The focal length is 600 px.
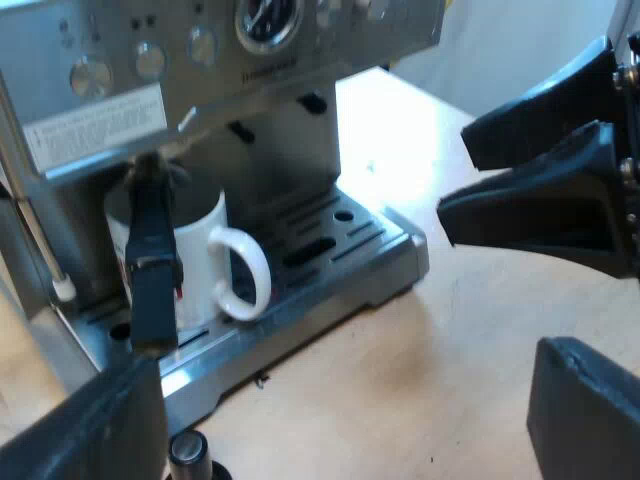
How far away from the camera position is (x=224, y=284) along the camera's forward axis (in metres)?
0.45

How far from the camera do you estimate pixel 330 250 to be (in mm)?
529

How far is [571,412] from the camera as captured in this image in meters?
0.10

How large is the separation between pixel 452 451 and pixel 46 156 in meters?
0.34

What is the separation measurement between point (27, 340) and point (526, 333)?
430 millimetres

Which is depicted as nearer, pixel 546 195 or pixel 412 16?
pixel 546 195

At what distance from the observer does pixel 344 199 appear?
1.917 ft

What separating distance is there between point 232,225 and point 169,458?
23.3 cm

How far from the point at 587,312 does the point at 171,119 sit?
424mm

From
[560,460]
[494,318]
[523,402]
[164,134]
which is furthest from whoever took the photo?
[494,318]

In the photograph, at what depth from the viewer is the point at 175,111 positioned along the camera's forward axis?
12.73 inches

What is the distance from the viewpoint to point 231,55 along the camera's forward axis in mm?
328

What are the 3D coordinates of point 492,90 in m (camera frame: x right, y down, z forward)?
(0.408, -0.410, 1.515)

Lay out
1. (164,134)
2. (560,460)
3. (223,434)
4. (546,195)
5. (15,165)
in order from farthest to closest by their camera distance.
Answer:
1. (223,434)
2. (164,134)
3. (15,165)
4. (546,195)
5. (560,460)

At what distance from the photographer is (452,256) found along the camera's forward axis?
617 millimetres

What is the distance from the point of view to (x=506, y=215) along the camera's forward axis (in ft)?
0.77

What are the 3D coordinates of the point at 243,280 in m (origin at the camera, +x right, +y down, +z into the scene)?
(-0.070, 0.021, 0.498)

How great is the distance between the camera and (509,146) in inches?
11.54

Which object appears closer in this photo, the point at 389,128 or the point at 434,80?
the point at 389,128

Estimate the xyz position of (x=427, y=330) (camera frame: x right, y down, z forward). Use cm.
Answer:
(8.9, 6.7, 54.1)

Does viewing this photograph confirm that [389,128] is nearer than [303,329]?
No

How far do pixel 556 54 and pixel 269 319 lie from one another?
1129 mm

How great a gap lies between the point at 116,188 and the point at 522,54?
3.981ft
